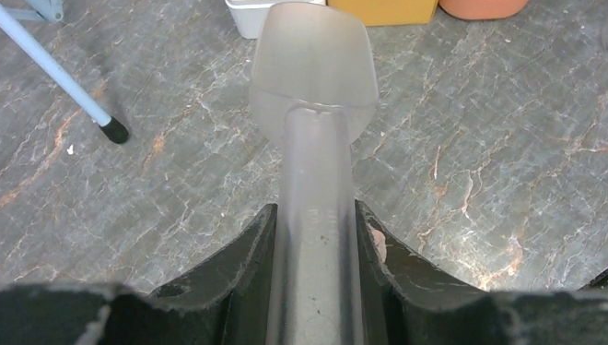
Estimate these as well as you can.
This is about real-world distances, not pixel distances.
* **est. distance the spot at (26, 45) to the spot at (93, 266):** 0.20 metres
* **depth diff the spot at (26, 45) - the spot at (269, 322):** 0.23 metres
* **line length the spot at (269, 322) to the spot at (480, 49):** 0.40 metres
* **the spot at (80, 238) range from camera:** 0.40 metres
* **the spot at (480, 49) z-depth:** 0.40 metres
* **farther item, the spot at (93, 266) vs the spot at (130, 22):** the spot at (130, 22)
